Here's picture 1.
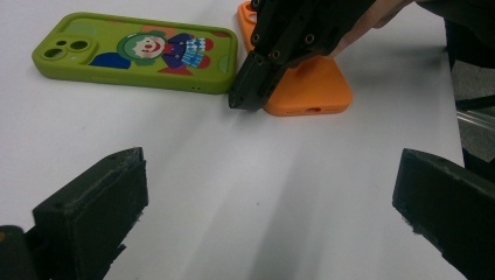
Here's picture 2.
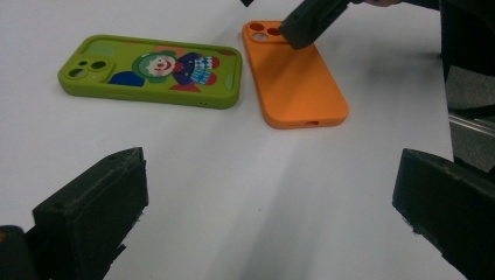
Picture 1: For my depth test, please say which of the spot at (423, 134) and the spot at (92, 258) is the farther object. the spot at (423, 134)
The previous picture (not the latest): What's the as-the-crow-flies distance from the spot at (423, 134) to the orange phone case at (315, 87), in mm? 93mm
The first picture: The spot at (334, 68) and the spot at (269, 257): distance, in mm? 163mm
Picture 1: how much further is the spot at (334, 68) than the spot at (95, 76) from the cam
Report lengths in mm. 32mm
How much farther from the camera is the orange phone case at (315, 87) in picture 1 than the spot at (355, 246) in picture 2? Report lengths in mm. 45mm
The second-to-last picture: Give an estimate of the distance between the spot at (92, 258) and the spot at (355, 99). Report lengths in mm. 209mm
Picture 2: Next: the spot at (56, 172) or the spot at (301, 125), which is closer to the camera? the spot at (56, 172)
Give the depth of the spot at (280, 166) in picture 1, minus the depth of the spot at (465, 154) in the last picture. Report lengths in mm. -982mm
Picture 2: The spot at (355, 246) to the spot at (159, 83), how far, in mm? 189mm
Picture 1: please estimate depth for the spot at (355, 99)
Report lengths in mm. 213mm
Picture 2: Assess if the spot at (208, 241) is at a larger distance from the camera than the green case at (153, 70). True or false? false
